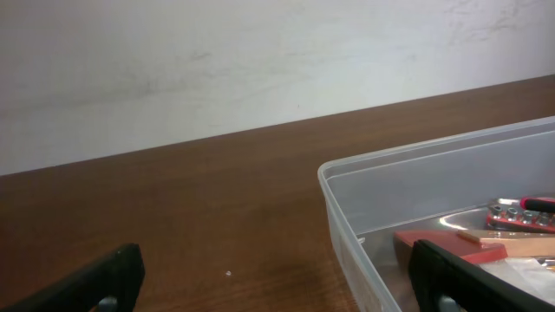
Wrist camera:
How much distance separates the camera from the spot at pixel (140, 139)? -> Roughly 60.0cm.
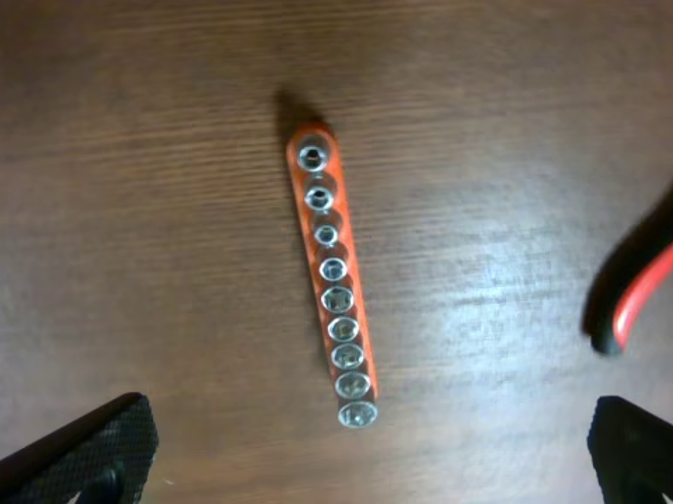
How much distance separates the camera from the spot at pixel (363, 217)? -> Roughly 16.8cm.
